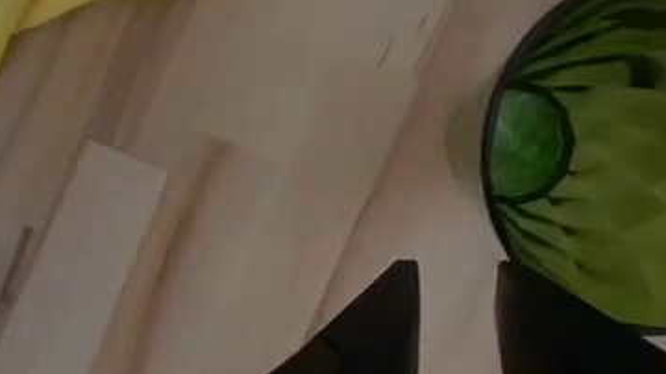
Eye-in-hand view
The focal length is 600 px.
By my estimate, the spot at pixel (60, 58) is 12.1 in from the camera.
From the lens, the spot at pixel (24, 54) is about 12.1 in away.
The z-distance from the camera to the spot at pixel (180, 17) is 12.0 in.
The actual distance between the spot at pixel (28, 236) and the spot at pixel (60, 58) is close to 3.5 in.
